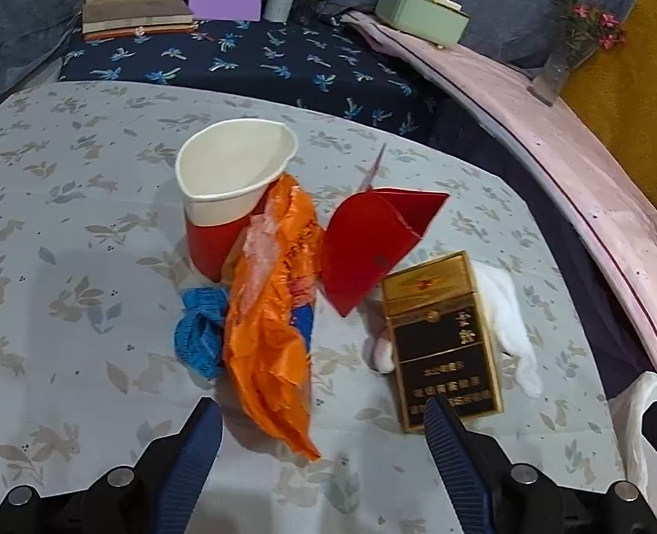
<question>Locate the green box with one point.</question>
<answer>(x=421, y=12)</answer>
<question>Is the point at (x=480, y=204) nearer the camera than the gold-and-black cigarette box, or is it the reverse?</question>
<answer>The gold-and-black cigarette box.</answer>
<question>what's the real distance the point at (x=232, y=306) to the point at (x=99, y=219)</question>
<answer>Approx. 0.153 metres.</answer>
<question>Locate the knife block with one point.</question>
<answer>Can't see any knife block.</answer>
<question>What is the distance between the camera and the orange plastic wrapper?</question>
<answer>Approx. 0.138 metres.</answer>
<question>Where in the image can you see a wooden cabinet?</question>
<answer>Not visible.</answer>
